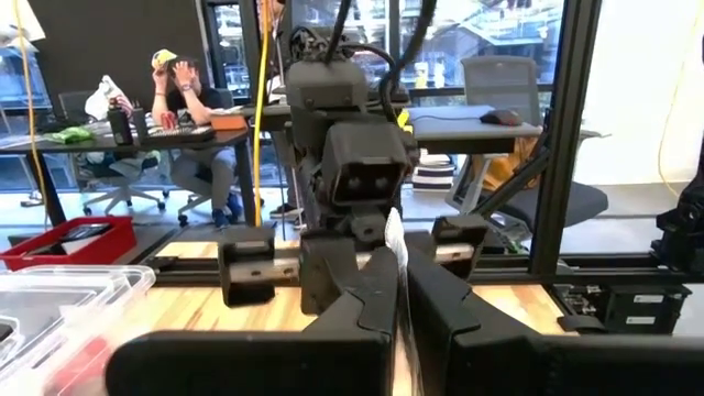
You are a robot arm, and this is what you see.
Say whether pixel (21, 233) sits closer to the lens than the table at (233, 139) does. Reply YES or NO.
NO.

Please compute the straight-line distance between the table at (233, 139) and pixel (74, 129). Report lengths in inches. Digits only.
37.8

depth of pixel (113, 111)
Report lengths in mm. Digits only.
1698

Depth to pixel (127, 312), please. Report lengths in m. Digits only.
0.371

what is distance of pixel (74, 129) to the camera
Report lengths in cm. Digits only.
195.2

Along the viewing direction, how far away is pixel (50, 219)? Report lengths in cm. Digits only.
222.3

